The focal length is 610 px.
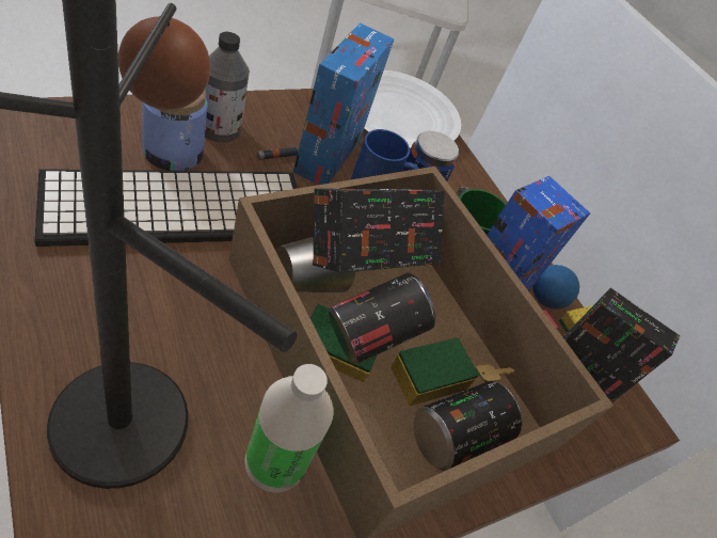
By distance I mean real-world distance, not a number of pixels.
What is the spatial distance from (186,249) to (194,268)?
18.42 inches

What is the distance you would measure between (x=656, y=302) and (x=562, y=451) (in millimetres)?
441

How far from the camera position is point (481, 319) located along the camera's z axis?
0.846 m

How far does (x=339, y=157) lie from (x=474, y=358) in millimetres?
374

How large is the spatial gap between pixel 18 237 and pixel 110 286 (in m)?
0.403

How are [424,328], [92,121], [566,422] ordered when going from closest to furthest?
1. [92,121]
2. [566,422]
3. [424,328]

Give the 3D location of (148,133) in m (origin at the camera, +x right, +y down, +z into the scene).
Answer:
(-0.297, -0.191, 0.857)

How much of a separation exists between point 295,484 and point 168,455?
13.7 cm

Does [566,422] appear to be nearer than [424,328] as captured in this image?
Yes

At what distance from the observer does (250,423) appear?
692 mm

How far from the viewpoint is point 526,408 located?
802 millimetres

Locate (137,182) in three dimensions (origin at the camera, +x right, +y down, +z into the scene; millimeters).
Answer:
(-311, -122, 850)

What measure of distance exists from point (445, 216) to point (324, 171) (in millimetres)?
207

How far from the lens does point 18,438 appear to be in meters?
0.616

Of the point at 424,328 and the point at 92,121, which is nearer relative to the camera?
the point at 92,121

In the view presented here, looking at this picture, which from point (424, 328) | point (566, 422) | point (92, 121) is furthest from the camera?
point (424, 328)

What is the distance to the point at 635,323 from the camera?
679 millimetres

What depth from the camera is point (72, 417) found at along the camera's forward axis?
0.629 m

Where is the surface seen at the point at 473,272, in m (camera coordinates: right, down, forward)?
(0.158, 0.005, 0.840)

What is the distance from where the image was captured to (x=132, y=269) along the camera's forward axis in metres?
0.778

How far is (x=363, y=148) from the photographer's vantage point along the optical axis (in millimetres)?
889

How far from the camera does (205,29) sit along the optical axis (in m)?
2.301
